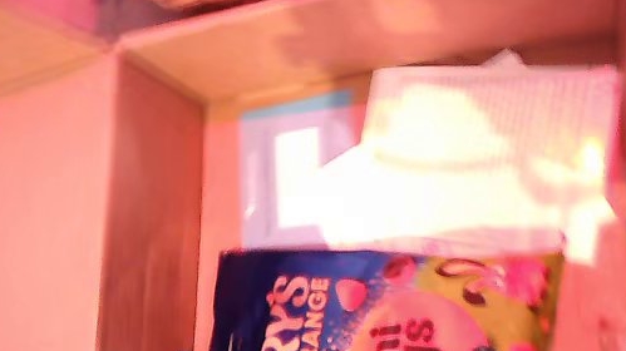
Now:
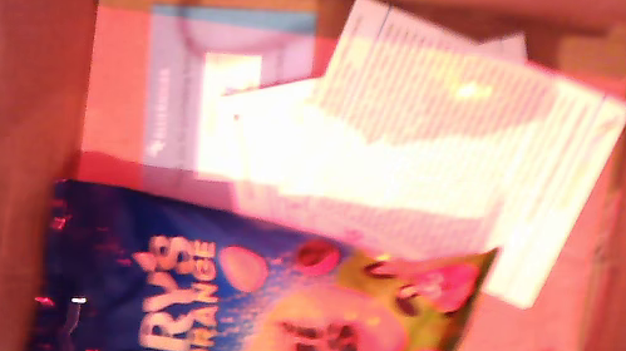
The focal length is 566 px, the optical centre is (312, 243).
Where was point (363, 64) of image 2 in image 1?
[393, 113]
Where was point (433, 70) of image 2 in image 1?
[450, 102]
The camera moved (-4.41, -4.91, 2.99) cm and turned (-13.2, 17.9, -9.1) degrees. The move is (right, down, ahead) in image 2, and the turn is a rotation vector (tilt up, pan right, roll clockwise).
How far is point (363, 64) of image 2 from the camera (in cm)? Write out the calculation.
In image 1: (393, 113)
Lens distortion: small
Without the rotation = (393, 113) rotated by (13.2, -17.9, 9.1) degrees = (246, -33)
Parallax in x = 246 - 363 = -117 px
Pixels from centre = 246 - 312 = -66 px
Depth = (focal length * move right - pixels from centre * move ahead) / parallax = (566 * (-4.41) - (-66) * 2.99) / (-117) = (-2496.06 - (-197.34)) / (-117) = -2298.72 / (-117) = 19.6 cm
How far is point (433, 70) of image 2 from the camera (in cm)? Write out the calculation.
In image 1: (450, 102)
Lens distortion: small
Without the rotation = (450, 102) rotated by (13.2, -17.9, 9.1) degrees = (307, -29)
Parallax in x = 307 - 433 = -126 px
Pixels from centre = 307 - 312 = -5 px
Depth = (focal length * move right - pixels from centre * move ahead) / parallax = (566 * (-4.41) - (-5) * 2.99) / (-126) = (-2496.06 - (-14.95)) / (-126) = -2481.11 / (-126) = 19.7 cm
